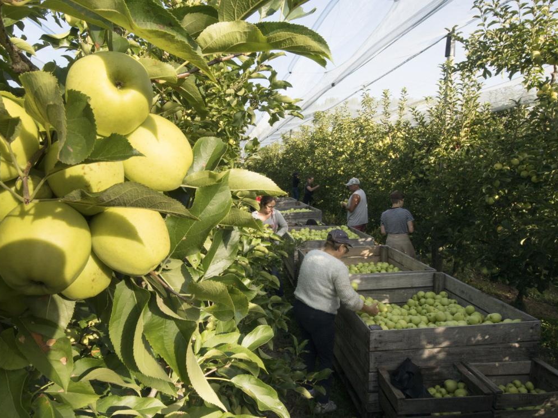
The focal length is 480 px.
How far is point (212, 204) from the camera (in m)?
1.015
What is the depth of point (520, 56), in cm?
413.6
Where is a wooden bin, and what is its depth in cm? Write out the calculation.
Location: (426, 341)
Edges: (334, 349), (538, 320)
Size in the image = √((538 − 334)² + (349 − 320)²) = 206 px
True size ≈ 133.8 cm
Distance from the camera = focal length × true size / size in the image = 480 × 133.8 / 206 = 311.8 cm
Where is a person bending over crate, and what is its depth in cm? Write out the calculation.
Location: (325, 305)
Edges: (317, 412), (330, 231)
Size in the image = √((330 − 317)² + (412 − 231)²) = 181 px
True size ≈ 128.4 cm
Distance from the camera = focal length × true size / size in the image = 480 × 128.4 / 181 = 340.5 cm
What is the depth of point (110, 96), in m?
0.906
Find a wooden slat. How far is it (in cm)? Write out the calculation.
Location: (455, 335)
Edges: (370, 343), (540, 329)
Size in the image = √((540 − 370)² + (343 − 329)²) = 171 px
True size ≈ 110.0 cm
Distance from the camera = focal length × true size / size in the image = 480 × 110.0 / 171 = 308.8 cm
